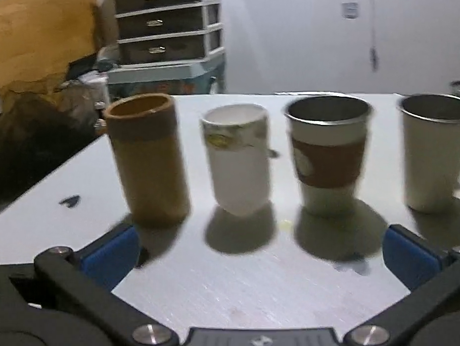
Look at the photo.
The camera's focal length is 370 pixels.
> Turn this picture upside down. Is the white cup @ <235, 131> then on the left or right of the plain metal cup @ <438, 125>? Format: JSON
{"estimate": "right"}
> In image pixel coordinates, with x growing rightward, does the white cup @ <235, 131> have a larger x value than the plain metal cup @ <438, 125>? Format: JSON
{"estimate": "no"}
